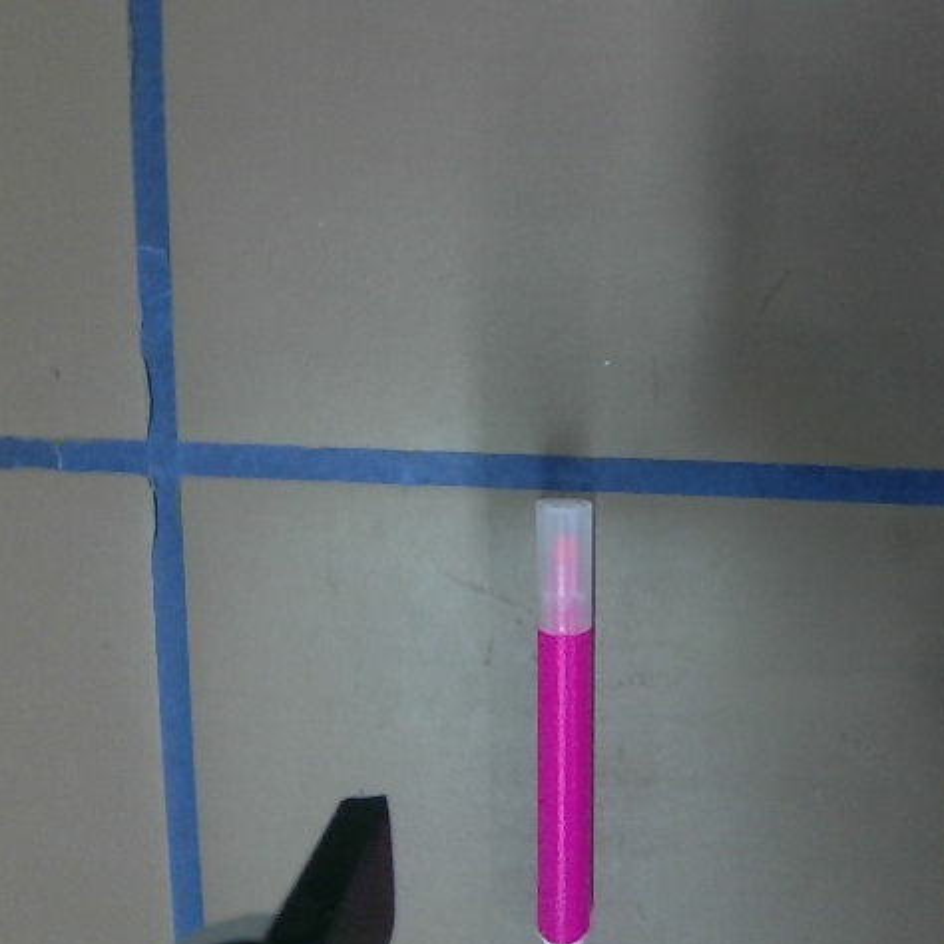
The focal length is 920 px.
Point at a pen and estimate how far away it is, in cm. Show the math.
Position in the image: (564, 518)
Edge pixels: (538, 726), (592, 726)
Size in the image = 592 - 538 = 54 px
Real size ≈ 1.5 cm
Distance = focal length * real size / size in the image = 920 * 1.5 / 54 = 25.6 cm
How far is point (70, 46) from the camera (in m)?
0.252
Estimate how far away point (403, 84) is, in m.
0.247
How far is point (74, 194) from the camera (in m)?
0.258
